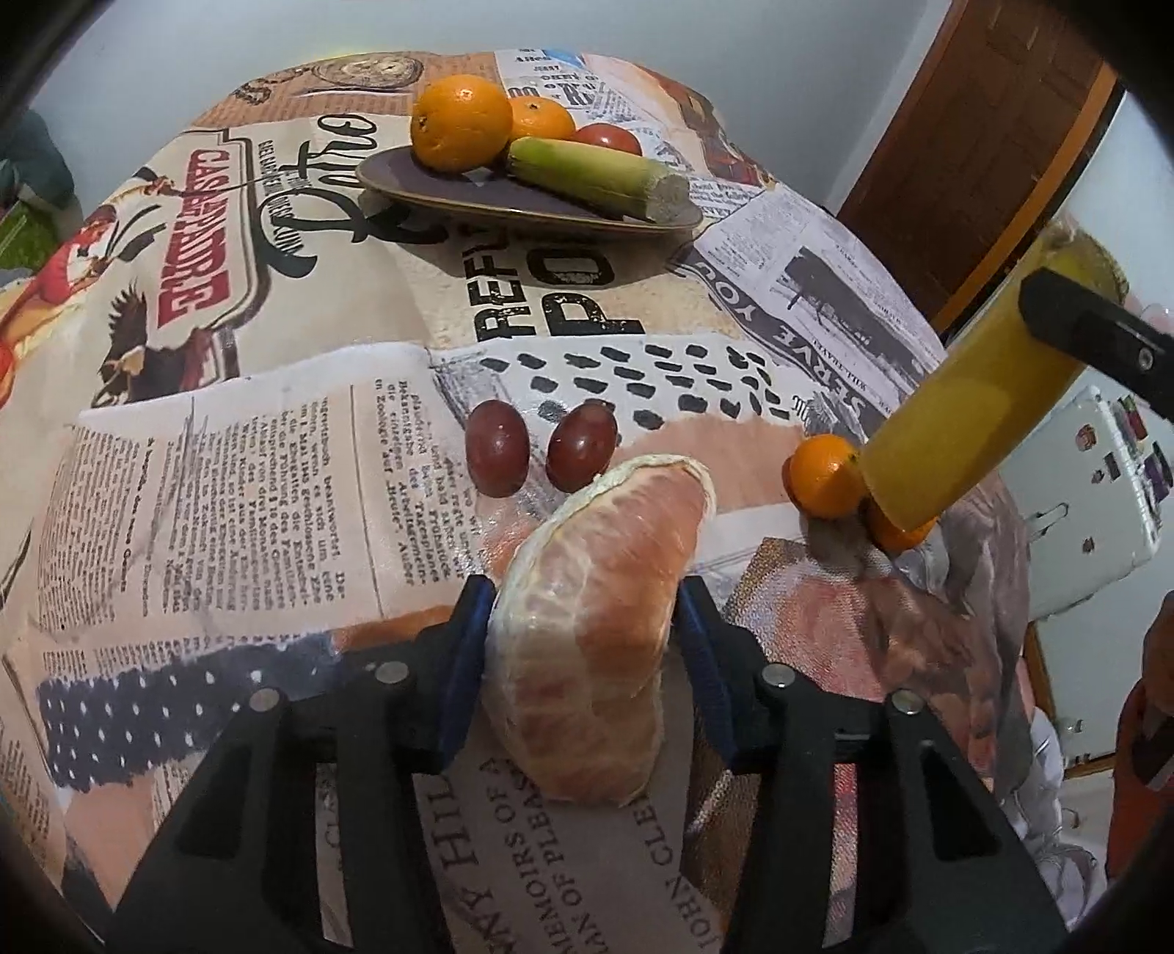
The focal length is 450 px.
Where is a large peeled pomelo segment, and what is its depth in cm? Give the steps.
Location: (580, 617)
Edges: (497, 600), (666, 638)
Apparent size = sqrt((666 - 497)^2 + (638 - 600)^2) = 173 px
Actual size: about 4.0 cm
Depth = focal length * actual size / apparent size = 450 * 4.0 / 173 = 10.4 cm
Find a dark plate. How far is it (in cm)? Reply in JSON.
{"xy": [483, 194], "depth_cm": 21.5}
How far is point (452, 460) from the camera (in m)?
0.134
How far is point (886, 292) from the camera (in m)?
0.294
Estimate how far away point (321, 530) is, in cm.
10.9
